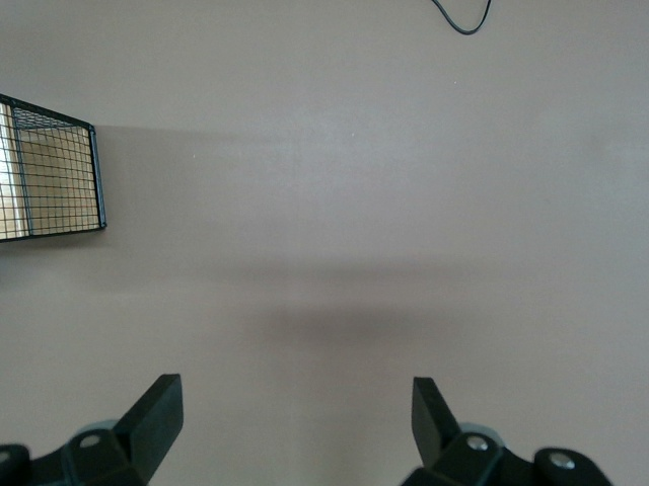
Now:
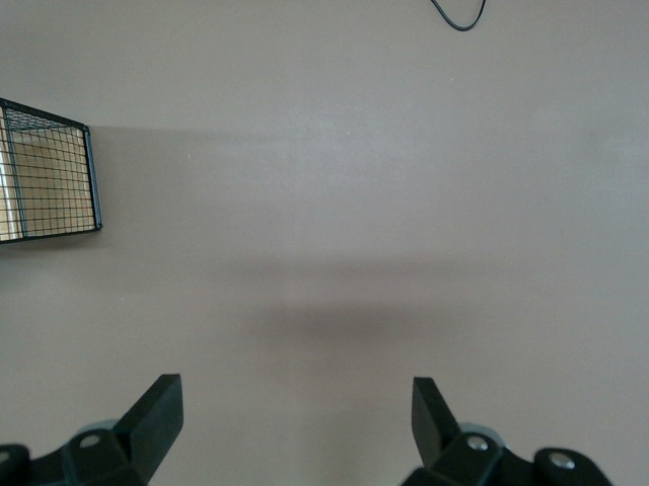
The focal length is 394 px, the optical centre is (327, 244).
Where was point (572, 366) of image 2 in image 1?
[573, 368]
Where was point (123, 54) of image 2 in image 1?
[129, 54]
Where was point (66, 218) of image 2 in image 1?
[71, 216]
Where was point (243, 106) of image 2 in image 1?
[248, 107]
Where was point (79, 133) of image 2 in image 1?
[85, 132]
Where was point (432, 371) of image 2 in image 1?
[432, 371]
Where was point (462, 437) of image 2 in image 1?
on the gripper
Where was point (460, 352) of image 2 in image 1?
[462, 354]
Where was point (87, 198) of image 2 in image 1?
[92, 197]
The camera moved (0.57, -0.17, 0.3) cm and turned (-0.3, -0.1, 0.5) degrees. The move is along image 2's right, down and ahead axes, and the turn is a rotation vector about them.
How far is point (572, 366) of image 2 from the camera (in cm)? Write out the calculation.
Match in image 1: (573, 368)
Lens distortion: small
Without the rotation = (573, 368) rotated by (0.3, 0.1, -0.5) degrees = (575, 364)
Shift in x = 575 − 572 = 3 px, too small to triangulate
Depth by eye ≈ 60.5 cm
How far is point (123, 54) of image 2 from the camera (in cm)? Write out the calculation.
Match in image 1: (129, 54)
Lens distortion: small
Without the rotation = (129, 54) rotated by (0.3, 0.1, -0.5) degrees = (128, 53)
Shift in x = 128 − 123 = 5 px, too small to triangulate
Depth by eye ≈ 56.1 cm
